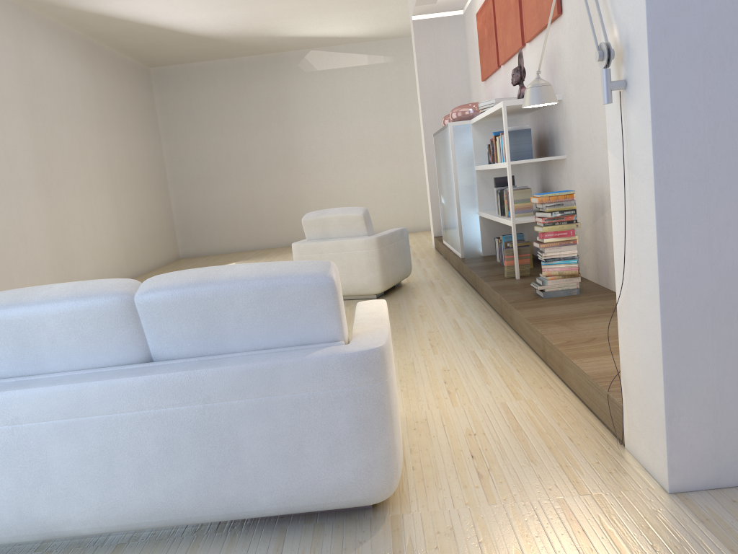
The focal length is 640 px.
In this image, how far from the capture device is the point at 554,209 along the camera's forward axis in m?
4.21

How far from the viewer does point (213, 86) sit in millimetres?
11907

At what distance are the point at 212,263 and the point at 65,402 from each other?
8.97 metres

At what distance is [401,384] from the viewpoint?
11.1ft

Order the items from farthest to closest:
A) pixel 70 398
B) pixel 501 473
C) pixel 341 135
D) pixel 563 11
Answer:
pixel 341 135
pixel 563 11
pixel 501 473
pixel 70 398

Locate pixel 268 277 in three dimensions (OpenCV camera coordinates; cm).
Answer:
(-31, 0, 200)

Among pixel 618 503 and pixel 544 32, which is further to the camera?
pixel 544 32

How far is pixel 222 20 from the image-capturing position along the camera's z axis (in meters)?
9.23

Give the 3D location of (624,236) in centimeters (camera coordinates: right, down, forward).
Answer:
(85, -14, 214)

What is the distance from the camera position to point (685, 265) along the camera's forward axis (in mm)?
1904

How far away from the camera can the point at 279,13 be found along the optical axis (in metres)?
9.21

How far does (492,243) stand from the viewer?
6.65 metres

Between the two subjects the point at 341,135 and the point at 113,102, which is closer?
the point at 113,102

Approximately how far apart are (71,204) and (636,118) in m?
7.76

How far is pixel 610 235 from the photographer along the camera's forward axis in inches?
166

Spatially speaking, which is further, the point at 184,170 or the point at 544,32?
the point at 184,170

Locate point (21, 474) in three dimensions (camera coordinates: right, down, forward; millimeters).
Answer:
(-1089, 617, 2002)

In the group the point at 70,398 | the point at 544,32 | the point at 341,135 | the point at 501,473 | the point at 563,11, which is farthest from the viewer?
the point at 341,135

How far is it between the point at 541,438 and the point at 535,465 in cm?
24

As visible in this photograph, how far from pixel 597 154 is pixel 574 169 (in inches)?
20.4

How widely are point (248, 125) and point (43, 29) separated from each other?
4.44 m

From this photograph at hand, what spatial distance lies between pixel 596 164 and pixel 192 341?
324 cm

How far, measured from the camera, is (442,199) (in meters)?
7.81
